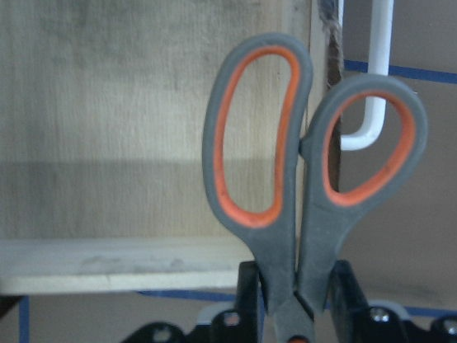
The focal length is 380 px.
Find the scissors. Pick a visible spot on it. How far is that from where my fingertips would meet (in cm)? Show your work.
Where the fingertips would meet: pixel (293, 284), depth ≈ 16.0 cm
Scissors: pixel (294, 285), depth ≈ 14.5 cm
Forward = object depth − fingertip depth = 14.5 − 16.0 = -1.5 cm
Right of the fingertips ≈ -0.1 cm
Down from the fingertips ≈ -0.5 cm
Total distance = √(forward² + right² + down²) = √((-1.5)² + (-0.1)² + (-0.5)²) = 1.6 cm
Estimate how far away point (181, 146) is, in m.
0.244
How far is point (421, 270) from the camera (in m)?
0.397
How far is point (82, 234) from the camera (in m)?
0.246
